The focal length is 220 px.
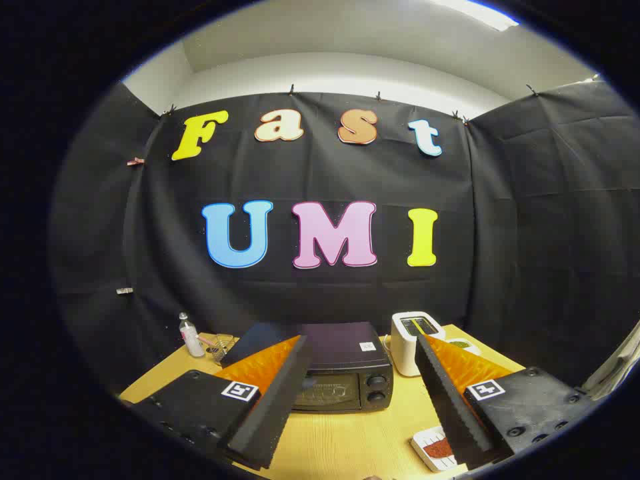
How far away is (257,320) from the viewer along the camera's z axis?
2.838ft

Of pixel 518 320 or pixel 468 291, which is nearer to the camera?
pixel 518 320

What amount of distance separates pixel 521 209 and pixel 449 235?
0.420 metres

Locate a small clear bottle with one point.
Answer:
[191,335]

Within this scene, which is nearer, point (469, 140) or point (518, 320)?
point (518, 320)

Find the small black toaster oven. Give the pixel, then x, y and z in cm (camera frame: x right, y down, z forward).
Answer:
[343, 374], at (2.8, 26.3, 30.6)

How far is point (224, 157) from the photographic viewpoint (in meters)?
0.908

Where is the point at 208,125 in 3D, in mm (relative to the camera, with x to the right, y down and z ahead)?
(-645, -704, 907)

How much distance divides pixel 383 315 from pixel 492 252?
26.93 inches

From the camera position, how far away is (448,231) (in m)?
0.942

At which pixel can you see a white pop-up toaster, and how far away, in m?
(409,341), 0.441 m

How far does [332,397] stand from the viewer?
306mm

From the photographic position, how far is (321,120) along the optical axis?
3.114 ft

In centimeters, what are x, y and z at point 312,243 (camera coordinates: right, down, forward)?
(-3.3, 1.7, 91.0)

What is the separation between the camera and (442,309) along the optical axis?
908 millimetres

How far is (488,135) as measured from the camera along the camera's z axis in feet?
2.793

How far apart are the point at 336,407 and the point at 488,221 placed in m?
1.160

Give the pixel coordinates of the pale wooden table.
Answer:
(342,440)

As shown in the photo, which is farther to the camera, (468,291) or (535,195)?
(468,291)

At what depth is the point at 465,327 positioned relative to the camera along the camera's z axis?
92.0 cm

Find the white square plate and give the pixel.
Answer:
(430,449)

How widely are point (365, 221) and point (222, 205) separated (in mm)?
642
